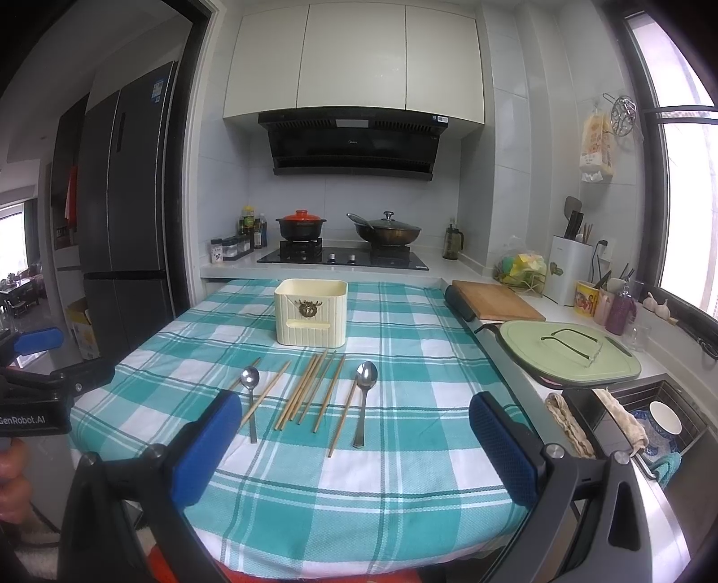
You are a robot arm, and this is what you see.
<question>Can you see whether the spot at pixel x=266, y=466 or the spot at pixel x=348, y=521 is farther from the camera?</question>
<answer>The spot at pixel x=266, y=466</answer>
<question>What distance separates the spot at pixel x=220, y=246 from the camera? Give it in meters.</question>
<answer>1.098 m</answer>
<question>From the camera's viewpoint, is the spot at pixel x=426, y=171 closer in than the spot at pixel x=137, y=289? Answer yes or no.</question>
<answer>No</answer>
